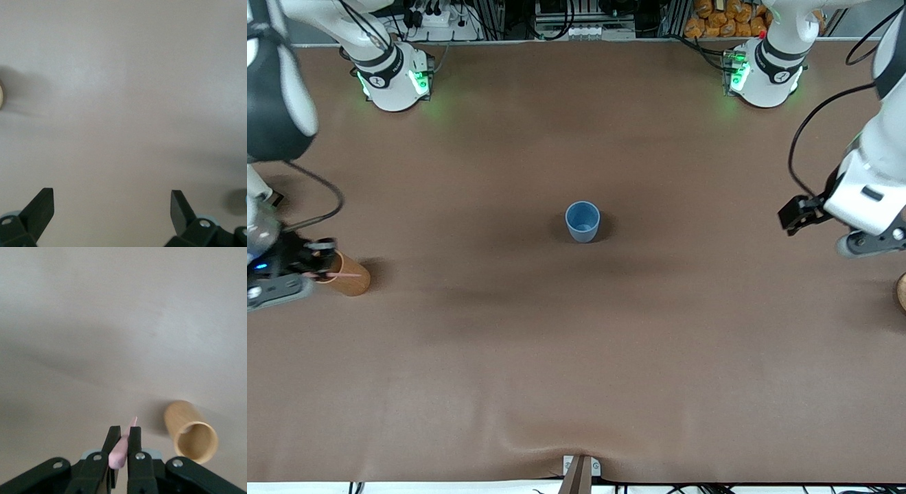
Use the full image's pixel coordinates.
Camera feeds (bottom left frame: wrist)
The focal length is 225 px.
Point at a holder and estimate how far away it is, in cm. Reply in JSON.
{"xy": [191, 436], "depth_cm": 49.2}
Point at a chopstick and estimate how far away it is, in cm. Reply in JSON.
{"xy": [123, 450], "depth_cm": 12.5}
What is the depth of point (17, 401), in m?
0.509
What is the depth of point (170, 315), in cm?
49.6
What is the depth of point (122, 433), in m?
0.525
